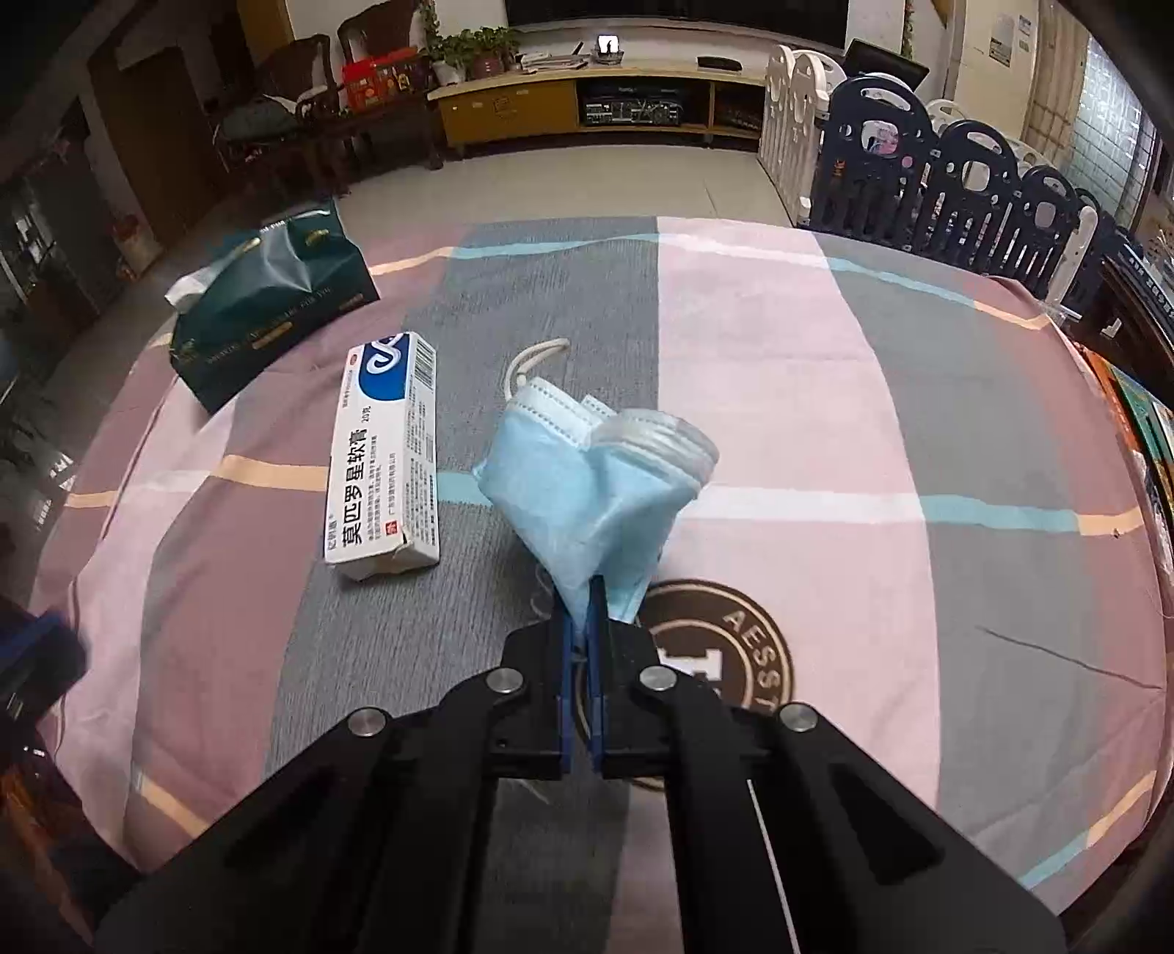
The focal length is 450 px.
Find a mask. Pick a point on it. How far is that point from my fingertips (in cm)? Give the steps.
Where the fingertips would meet: pixel (585, 601), depth ≈ 12.9 cm
Mask: pixel (593, 485), depth ≈ 11.8 cm
Ahead = object depth − fingertip depth = 11.8 − 12.9 = -1.1 cm
Right of the fingertips ≈ 0.2 cm
Down from the fingertips ≈ -3.4 cm
Total distance = √(ahead² + right² + down²) = √((-1.1)² + 0.2² + (-3.4)²) = 3.6 cm
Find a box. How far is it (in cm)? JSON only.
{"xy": [381, 488], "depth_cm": 17.6}
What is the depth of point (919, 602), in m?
0.149
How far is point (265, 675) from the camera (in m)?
0.154
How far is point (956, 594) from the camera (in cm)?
14.7
